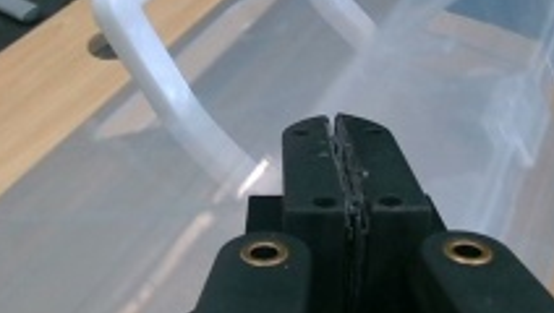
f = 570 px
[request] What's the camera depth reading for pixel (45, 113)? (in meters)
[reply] Roughly 0.516 metres from the viewpoint.
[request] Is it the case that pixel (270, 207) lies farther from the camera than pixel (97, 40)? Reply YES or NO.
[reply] NO
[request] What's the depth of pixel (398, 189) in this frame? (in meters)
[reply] Depth: 0.089 metres.
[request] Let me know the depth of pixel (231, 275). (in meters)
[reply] I'd estimate 0.072 metres.
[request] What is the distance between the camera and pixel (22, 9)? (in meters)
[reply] 1.628 metres or so.
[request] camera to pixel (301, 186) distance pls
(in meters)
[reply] About 0.092 metres.
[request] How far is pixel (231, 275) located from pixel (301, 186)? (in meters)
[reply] About 0.024 metres, straight-line.
